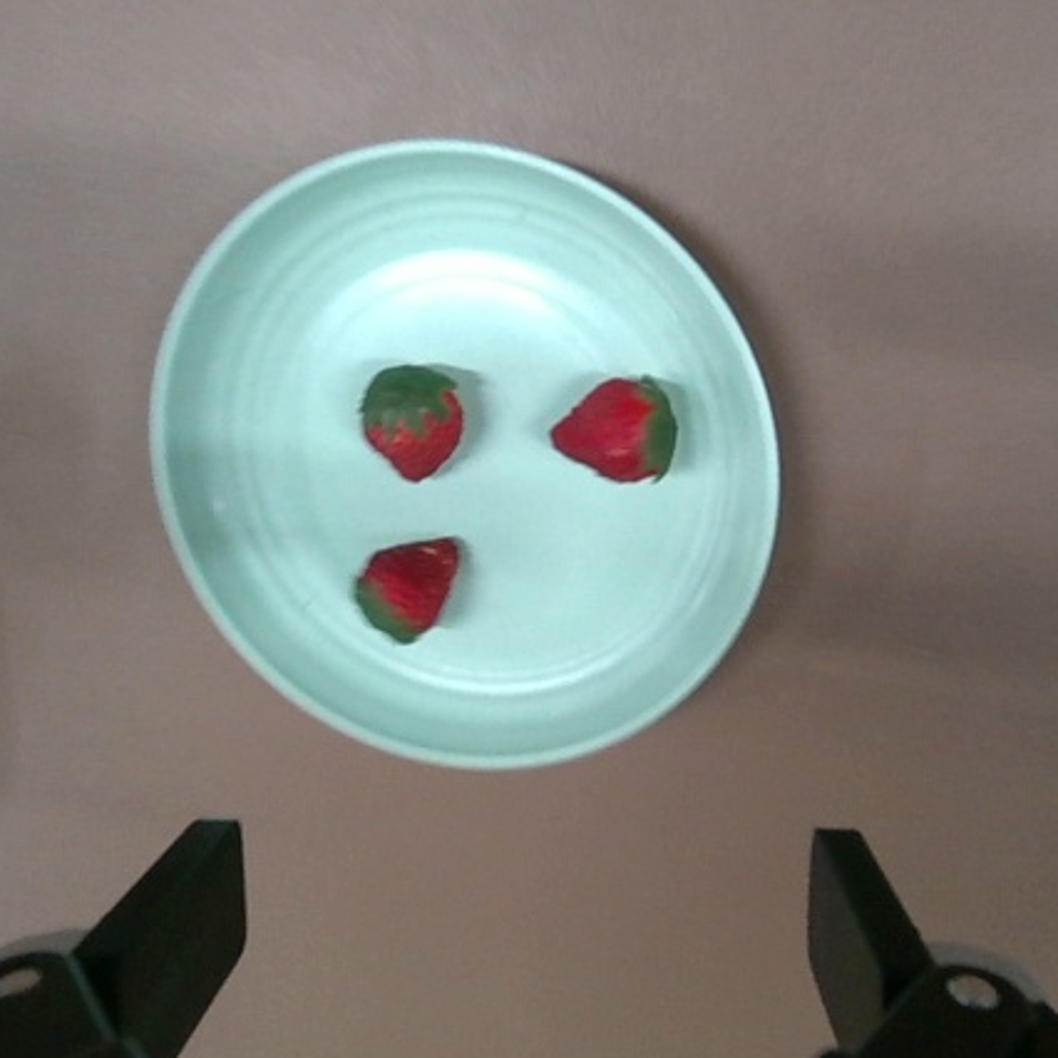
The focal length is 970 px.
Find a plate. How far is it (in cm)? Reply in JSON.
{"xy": [259, 289], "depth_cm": 29.9}
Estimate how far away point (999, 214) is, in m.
0.270
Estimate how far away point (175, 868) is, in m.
0.131
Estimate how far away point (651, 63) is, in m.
0.273
